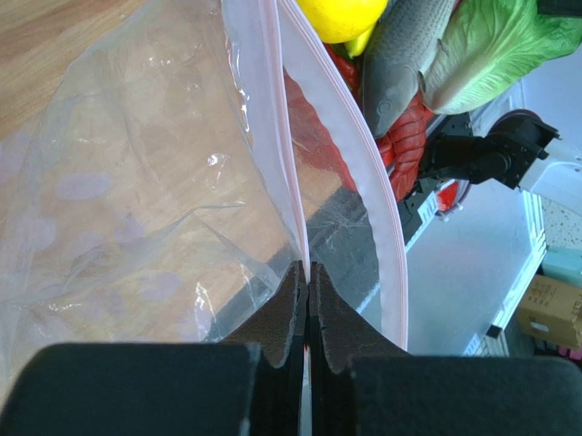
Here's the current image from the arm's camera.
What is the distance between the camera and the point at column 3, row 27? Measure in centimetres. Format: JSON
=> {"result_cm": 25.4}
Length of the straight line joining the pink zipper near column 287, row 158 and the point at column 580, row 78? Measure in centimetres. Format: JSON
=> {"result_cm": 75.8}
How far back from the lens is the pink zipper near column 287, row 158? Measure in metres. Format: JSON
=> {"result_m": 0.143}
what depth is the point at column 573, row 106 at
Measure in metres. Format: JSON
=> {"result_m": 0.696}
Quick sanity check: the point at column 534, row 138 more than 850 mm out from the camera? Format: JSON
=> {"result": false}
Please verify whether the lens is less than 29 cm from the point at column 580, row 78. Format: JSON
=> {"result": false}
